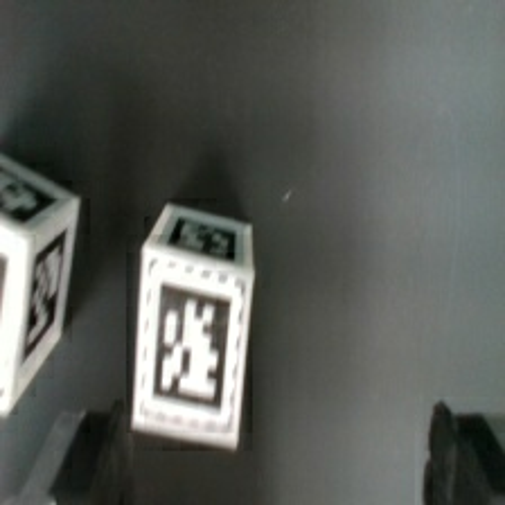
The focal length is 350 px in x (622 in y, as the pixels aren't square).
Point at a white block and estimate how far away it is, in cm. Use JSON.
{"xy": [197, 280], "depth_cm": 9.9}
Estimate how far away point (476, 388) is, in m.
0.141
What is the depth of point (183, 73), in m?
0.120
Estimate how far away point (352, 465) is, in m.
0.144
